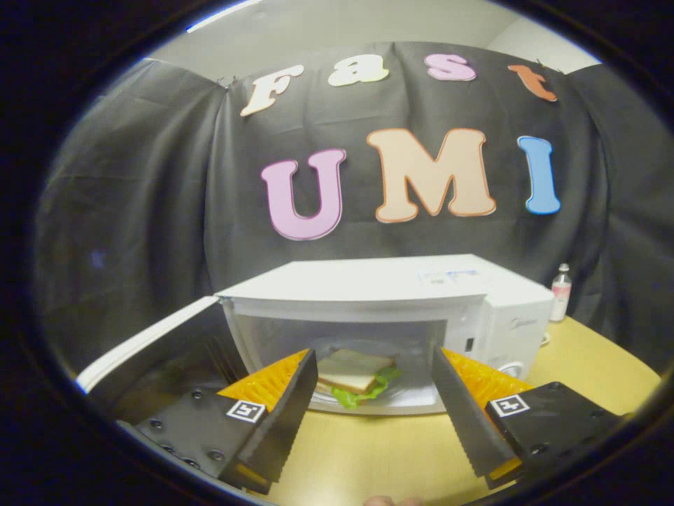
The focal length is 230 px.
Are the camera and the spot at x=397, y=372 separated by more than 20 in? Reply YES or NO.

NO

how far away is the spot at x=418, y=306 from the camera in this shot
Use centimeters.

22.8 cm

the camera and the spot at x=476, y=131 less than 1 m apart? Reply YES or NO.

YES

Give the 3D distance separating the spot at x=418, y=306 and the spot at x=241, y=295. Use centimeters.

23.0 cm

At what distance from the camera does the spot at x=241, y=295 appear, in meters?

0.287 m

